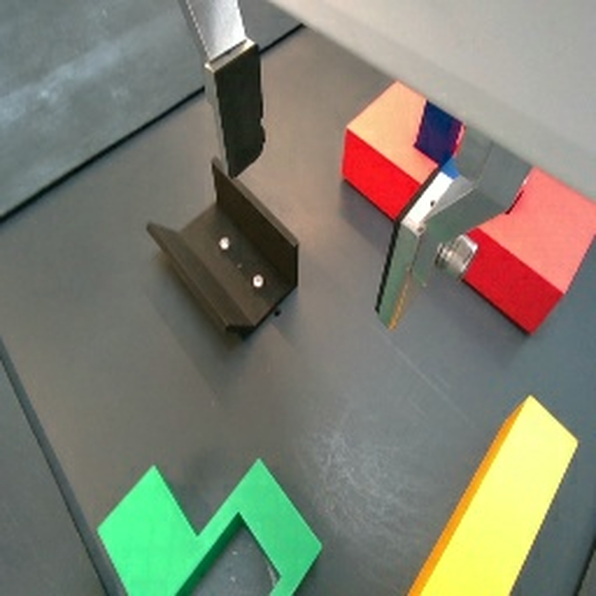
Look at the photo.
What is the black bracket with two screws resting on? The black bracket is resting on the dark grey surface.
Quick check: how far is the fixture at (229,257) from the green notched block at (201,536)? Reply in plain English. About 197mm apart.
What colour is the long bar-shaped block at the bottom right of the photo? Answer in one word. Yellow
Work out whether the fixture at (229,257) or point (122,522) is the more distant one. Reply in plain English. I think the fixture at (229,257).
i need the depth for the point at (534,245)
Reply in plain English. Around 313mm.
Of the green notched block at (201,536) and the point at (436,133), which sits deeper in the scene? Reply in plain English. The point at (436,133), I'd say.
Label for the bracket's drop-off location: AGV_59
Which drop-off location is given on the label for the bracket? AGV_59
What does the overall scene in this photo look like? A robot gripper's two metal fingers reach in from the top over a dark grey surface. Below them are a black angled bracket with two screws, a red block, a green notched block and a long yellow block. The surface has some light scuff marks.
